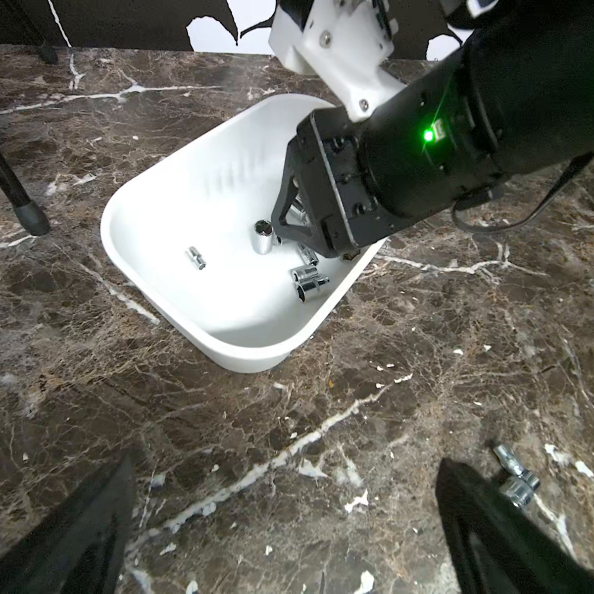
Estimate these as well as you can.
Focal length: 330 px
Please check if the fingers are aligned to the small socket seen at [194, 254] within 2 inches. Write 1 for yes and 0 for no. -> 0
How far in front of the tool tip does the small socket seen at [194, 254] sit along the gripper's pointing direction, ignoring sideways offset? Tell me briefly. -> Roughly 7.9 inches.
